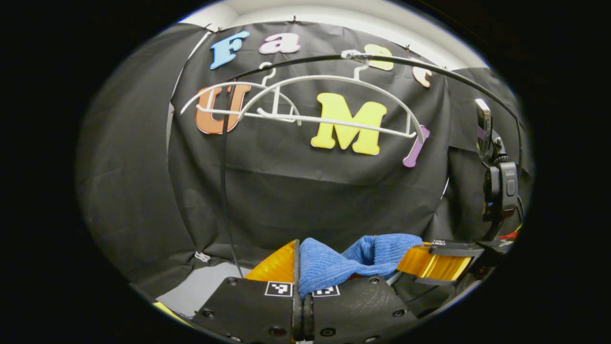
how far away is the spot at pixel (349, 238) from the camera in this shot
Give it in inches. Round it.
approximately 34 in
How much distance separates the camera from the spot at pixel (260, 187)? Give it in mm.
approximately 695 mm
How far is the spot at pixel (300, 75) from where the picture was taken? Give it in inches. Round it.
approximately 21 in
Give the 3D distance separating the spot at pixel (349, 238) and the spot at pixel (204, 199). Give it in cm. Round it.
approximately 91 cm
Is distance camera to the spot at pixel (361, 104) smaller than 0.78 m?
yes
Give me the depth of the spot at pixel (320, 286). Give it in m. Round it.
approximately 0.06 m
